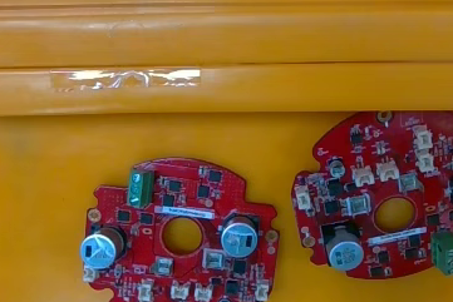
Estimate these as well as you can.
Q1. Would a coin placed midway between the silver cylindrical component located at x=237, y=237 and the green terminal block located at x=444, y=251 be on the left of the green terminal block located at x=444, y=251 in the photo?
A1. yes

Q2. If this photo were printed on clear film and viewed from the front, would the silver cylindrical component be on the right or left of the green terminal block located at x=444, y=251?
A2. left

